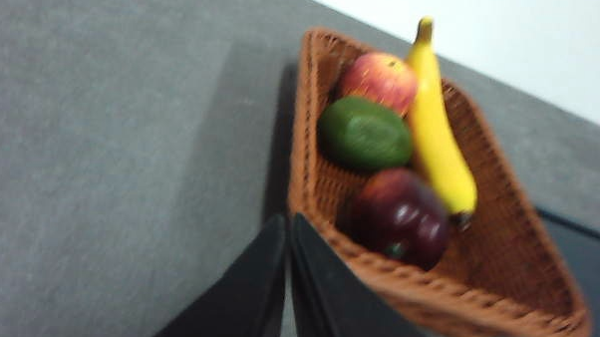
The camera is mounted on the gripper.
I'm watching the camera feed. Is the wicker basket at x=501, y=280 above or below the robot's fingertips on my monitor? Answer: below
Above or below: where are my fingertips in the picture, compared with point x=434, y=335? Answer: above
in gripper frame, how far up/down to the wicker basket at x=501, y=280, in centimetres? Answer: down: 14.6 centimetres
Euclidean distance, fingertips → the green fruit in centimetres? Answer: 23.4 centimetres
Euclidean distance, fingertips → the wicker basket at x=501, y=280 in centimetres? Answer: 25.8 centimetres
